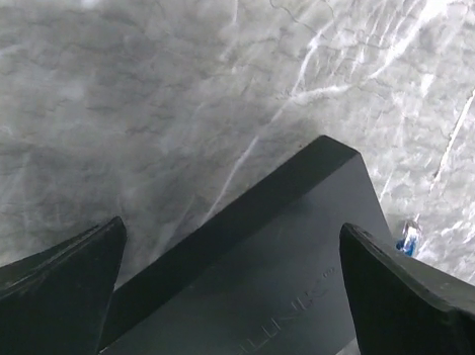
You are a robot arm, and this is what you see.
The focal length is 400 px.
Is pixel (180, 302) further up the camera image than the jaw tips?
no
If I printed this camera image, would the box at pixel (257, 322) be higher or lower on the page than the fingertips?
lower
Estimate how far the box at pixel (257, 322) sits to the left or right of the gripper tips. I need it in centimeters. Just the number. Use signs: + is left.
-1.1
